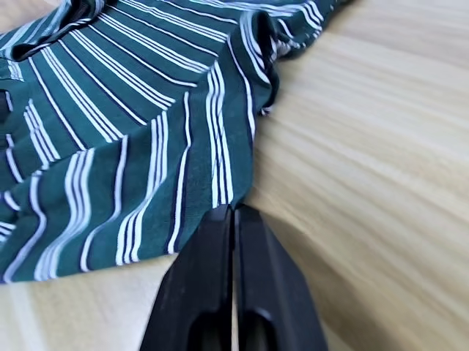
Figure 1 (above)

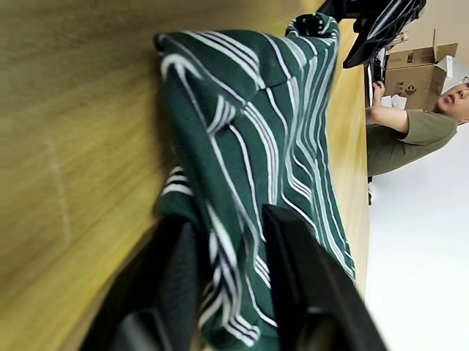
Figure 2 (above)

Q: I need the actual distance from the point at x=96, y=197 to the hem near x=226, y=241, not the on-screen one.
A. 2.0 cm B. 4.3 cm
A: B.
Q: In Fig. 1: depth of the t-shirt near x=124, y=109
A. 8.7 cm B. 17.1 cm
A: B.
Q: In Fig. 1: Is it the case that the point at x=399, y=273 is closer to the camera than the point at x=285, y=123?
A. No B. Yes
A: B.
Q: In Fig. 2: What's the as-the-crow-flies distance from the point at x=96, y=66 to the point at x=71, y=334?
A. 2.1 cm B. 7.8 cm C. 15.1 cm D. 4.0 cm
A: B.
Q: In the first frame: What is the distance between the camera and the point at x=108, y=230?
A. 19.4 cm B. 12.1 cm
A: B.
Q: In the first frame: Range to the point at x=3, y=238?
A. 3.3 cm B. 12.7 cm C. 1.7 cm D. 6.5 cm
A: B.
